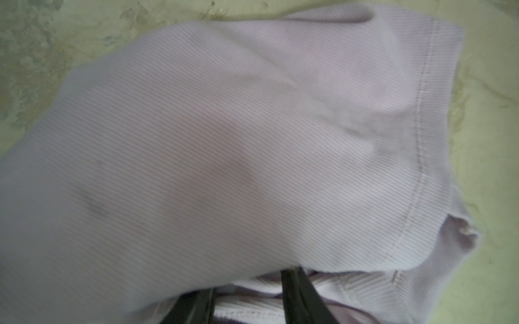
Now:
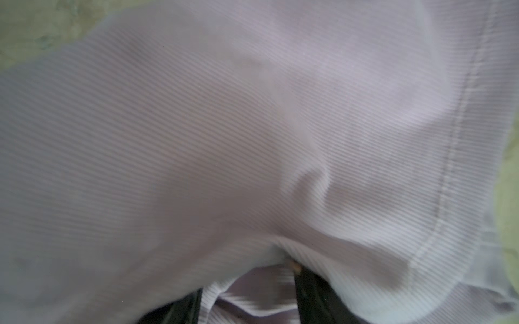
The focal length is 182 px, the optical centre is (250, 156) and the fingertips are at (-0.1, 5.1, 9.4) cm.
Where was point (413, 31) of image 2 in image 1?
[380, 49]
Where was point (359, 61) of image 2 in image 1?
[345, 68]
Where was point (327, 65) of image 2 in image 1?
[324, 71]
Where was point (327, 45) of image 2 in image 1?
[323, 57]
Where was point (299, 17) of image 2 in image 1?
[304, 38]
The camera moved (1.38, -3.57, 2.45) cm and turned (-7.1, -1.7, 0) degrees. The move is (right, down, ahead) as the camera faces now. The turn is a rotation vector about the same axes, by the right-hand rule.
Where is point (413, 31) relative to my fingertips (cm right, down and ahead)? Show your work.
In image 1: (380, 49)
Lens distortion: small, but non-square pixels can throw off triangulation
Depth by eye ≈ 8.3 cm
Right of the camera ≈ 7.5 cm
Down from the camera ≈ -5.3 cm
Offset = (right, down, depth) − fingertips = (7.5, -5.3, 8.3) − (-0.1, 5.1, 9.4) = (7.6, -10.4, -1.1) cm
Between the fingers? no
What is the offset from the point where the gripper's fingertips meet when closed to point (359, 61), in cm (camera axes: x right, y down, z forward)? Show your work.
In image 1: (345, 68)
Lens distortion: small, but non-square pixels can throw off triangulation
Depth by eye ≈ 8.3 cm
Right of the camera ≈ 5.0 cm
Down from the camera ≈ -4.1 cm
Offset = (right, down, depth) − fingertips = (5.0, -4.1, 8.3) − (-0.1, 5.1, 9.4) = (5.1, -9.2, -1.1) cm
Between the fingers? no
